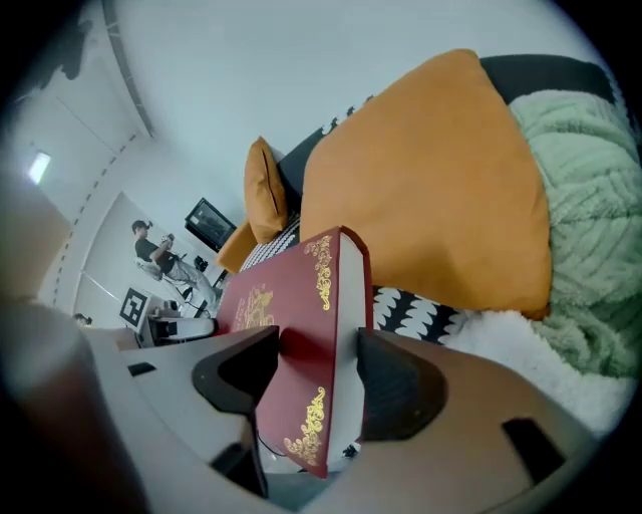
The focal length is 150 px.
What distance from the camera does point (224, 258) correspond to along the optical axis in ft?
3.02

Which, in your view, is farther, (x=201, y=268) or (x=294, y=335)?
(x=201, y=268)

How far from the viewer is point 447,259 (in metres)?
0.13

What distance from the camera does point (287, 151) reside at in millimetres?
647

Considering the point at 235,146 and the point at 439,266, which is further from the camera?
the point at 235,146

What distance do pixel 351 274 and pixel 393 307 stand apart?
19.1 centimetres

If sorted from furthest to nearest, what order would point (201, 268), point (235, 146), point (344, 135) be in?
1. point (201, 268)
2. point (235, 146)
3. point (344, 135)

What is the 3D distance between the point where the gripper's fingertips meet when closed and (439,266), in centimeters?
14.8

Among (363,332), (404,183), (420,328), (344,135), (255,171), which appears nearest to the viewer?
(363,332)

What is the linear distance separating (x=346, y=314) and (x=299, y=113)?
65.5cm

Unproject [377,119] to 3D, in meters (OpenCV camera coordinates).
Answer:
(0.090, -0.213, 0.189)

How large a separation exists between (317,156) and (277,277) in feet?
1.17

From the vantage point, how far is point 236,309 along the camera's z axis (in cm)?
14.0

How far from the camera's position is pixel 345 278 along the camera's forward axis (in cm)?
9.7

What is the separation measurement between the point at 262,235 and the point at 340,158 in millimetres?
607

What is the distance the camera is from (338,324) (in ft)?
0.27

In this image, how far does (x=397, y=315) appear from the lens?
0.23 meters

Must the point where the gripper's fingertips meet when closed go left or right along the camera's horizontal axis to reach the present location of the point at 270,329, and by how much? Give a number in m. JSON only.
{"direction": "left", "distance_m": 0.025}

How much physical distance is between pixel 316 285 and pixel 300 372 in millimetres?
58

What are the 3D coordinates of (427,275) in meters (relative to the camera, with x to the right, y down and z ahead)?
(0.127, 0.028, 0.158)

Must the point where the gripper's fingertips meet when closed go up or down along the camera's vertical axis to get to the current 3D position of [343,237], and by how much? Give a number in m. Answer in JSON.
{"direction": "up", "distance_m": 0.064}

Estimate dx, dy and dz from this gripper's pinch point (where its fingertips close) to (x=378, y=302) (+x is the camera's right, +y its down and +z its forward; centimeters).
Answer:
(11.2, 3.9, 15.5)

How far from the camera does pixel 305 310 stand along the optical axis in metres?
0.10

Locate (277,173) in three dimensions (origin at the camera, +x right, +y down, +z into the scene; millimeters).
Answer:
(-222, -400, 701)

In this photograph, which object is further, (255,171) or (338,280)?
(255,171)

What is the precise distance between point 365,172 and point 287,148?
1.976 feet

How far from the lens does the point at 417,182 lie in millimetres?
152
